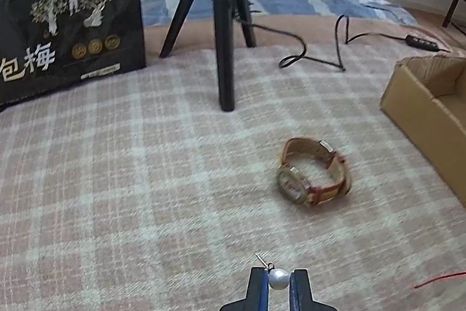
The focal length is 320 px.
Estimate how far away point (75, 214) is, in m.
0.210
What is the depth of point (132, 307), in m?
0.182
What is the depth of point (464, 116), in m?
0.362
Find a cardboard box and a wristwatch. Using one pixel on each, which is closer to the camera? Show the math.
Cardboard box: pixel (433, 117), depth ≈ 27.0 cm
Wristwatch: pixel (293, 182), depth ≈ 24.2 cm
Compare the depths: 24.2 < 27.0
Answer: wristwatch
